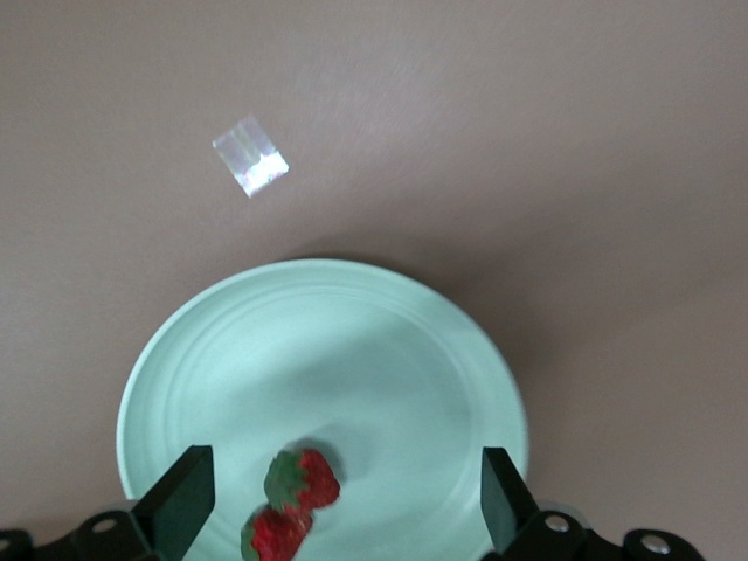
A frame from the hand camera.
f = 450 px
Can you tell me whether moving the gripper 10 cm forward would bring its fingertips beyond the pale mint-green plate @ column 341, row 355?
Options: Yes | No
-> Yes
Would you say my fingertips are to the left of the strawberry @ column 302, row 484?
Options: No | Yes
-> No
To narrow the gripper's gap from the small pale scrap, is a move to the left or to the right needed?
Options: left | right
-> left
In camera terms, the target is the small pale scrap @ column 246, row 149: what left/right, up/down and forward/back move should the pale mint-green plate @ column 341, row 355 make to get there?
Options: left: 4 cm, then up: 10 cm, then back: 2 cm | left: 4 cm, then down: 10 cm, then back: 2 cm | right: 4 cm, then down: 10 cm, then back: 2 cm | right: 4 cm, then up: 10 cm, then back: 2 cm
-> left: 4 cm, then up: 10 cm, then back: 2 cm
On screen, must the pale mint-green plate @ column 341, row 355 move down or up to reach the strawberry @ column 302, row 484?
Options: up | down
-> down
